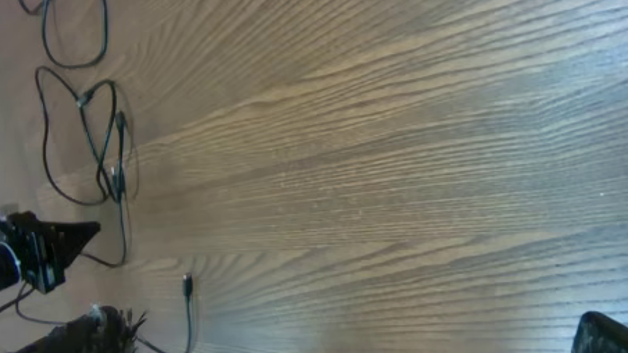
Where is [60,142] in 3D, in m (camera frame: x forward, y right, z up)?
(0.815, -0.433, 0.059)

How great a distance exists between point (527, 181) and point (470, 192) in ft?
0.143

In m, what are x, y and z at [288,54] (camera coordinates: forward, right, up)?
(0.425, -0.023, 0.114)

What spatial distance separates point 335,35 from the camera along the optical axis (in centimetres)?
38.5

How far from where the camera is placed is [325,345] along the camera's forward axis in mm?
476

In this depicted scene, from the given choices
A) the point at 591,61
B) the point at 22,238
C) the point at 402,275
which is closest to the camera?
the point at 591,61

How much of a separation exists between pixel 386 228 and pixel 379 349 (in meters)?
0.124

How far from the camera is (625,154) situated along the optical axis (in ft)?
0.848

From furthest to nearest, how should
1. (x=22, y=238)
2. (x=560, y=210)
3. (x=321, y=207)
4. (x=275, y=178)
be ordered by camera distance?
(x=22, y=238), (x=275, y=178), (x=321, y=207), (x=560, y=210)

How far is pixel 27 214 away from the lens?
63.7cm

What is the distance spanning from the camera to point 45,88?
0.811 m

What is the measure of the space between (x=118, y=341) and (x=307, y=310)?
40.7 centimetres

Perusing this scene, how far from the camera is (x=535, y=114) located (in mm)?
289

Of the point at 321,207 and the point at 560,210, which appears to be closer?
the point at 560,210

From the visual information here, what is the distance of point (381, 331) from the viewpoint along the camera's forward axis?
42.2 cm

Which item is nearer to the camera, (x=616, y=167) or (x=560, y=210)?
(x=616, y=167)

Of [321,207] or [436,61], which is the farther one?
[321,207]

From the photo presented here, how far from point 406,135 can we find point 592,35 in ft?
0.489

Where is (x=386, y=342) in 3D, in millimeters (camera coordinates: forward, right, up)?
(420, 69, -155)

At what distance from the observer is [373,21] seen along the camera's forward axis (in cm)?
35.8

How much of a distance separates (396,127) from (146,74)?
37.2 centimetres

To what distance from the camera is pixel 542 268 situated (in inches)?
12.11

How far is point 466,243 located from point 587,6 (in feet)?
0.608
